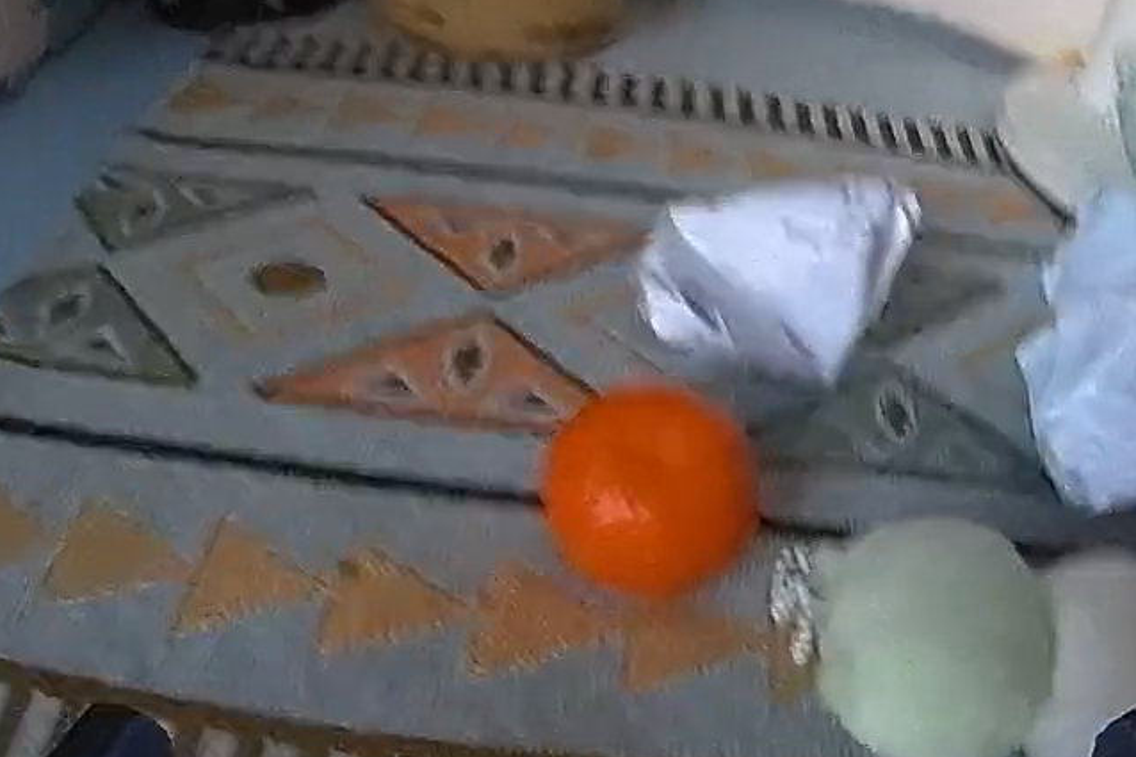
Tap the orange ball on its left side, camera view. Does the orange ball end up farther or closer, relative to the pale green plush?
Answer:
closer
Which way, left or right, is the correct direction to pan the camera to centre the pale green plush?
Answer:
right
